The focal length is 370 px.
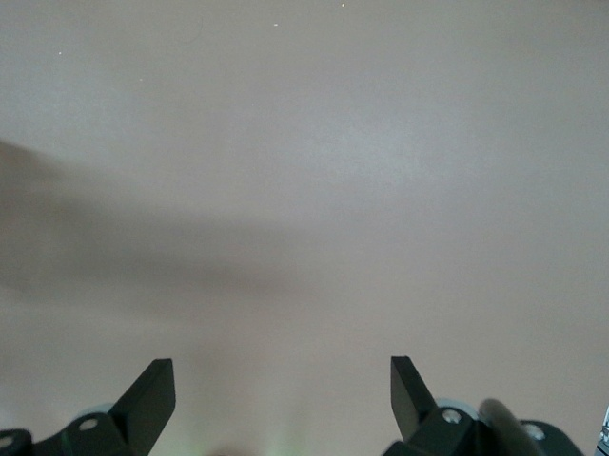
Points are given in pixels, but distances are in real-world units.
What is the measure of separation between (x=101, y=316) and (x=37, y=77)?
424 millimetres

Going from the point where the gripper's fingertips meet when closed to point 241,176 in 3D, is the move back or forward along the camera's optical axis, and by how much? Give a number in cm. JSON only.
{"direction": "forward", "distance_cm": 46.4}

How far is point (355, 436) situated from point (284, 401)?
0.496 feet

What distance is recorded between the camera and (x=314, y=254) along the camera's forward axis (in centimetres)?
64.3

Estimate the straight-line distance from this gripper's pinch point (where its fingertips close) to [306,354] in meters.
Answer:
0.530

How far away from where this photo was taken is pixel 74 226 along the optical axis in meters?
0.642

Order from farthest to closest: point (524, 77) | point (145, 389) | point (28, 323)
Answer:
point (28, 323) > point (524, 77) > point (145, 389)

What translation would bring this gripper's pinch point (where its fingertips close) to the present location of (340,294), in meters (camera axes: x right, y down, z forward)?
(0.070, 0.054, 0.488)

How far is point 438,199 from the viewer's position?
24.74 inches

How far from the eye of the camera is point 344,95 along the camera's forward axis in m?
0.609

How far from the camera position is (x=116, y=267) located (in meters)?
0.651

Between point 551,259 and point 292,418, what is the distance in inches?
21.51

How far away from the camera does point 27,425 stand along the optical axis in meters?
0.689

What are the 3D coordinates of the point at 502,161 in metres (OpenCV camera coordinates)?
(0.331, -0.114, 0.618)

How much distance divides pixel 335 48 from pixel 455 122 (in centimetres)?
23.2

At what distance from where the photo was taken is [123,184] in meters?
0.632

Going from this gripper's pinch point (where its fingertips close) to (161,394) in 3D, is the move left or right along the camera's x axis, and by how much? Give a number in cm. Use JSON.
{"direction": "left", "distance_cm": 4.4}

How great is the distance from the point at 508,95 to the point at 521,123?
0.053 metres

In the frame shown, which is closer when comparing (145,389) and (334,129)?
(145,389)

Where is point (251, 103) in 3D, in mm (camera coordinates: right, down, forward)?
(-92, -211, 613)

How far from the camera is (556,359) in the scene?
66.2cm

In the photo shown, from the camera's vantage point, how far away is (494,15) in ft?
1.925

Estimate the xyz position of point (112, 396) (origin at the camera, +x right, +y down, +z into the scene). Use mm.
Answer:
(-362, 313, 681)

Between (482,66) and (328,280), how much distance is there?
17.32 inches

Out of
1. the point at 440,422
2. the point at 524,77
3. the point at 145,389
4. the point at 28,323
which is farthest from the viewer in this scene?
the point at 28,323
